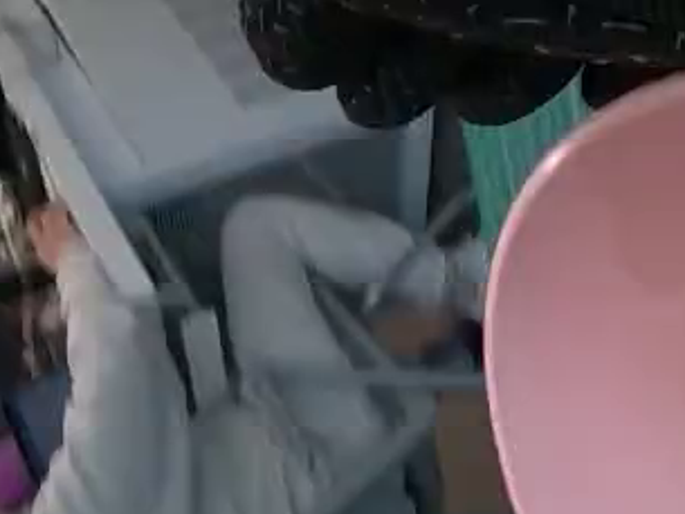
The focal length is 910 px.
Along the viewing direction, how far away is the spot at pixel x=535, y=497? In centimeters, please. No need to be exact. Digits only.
20
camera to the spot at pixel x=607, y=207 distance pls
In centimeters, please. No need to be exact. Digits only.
16
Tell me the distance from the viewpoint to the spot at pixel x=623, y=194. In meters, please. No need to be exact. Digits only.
0.16
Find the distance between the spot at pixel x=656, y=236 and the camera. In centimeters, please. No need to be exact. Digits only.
17
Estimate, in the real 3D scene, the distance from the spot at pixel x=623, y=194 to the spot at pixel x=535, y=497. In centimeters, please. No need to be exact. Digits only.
8
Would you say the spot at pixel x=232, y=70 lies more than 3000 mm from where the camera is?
No
